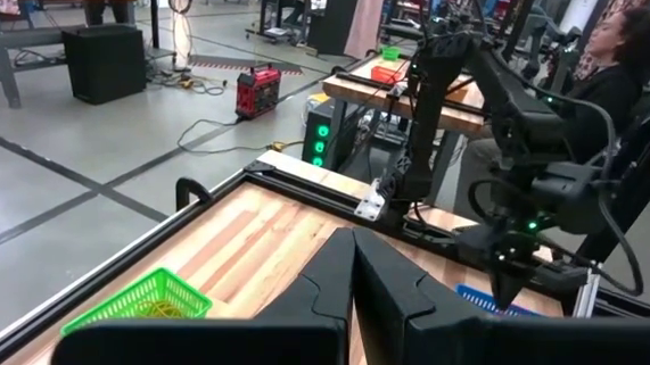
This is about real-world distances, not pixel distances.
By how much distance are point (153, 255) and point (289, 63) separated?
5034mm

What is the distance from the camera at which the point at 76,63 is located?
3.037 m

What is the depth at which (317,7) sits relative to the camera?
5775 millimetres

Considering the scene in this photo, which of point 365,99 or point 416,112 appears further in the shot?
point 365,99

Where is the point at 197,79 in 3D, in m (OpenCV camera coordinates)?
(-1.462, -1.185, 4.187)

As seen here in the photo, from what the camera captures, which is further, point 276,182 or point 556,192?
point 276,182

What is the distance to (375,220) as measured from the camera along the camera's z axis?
0.825m

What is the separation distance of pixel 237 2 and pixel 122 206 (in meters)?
5.665

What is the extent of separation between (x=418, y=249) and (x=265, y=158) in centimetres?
47.2

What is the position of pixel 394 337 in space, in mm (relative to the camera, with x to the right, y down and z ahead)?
(12, 28, 67)

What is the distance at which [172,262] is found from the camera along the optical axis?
64.9 cm

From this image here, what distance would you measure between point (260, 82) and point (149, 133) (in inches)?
42.63

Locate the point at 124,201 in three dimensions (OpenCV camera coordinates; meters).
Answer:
(-1.181, 0.114, 2.146)

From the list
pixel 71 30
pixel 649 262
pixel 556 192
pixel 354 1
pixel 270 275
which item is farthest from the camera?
pixel 354 1

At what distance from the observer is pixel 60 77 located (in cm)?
362.2

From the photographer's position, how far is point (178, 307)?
555 mm

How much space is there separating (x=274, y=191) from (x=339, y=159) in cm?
175.1

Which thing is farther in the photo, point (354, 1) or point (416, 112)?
point (354, 1)

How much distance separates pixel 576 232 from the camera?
0.417 meters

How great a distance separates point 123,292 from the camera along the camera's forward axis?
0.511m

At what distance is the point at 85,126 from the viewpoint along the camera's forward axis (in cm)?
284.4

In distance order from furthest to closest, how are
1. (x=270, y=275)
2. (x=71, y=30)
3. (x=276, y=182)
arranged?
(x=71, y=30), (x=276, y=182), (x=270, y=275)

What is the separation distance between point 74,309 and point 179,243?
0.647 feet
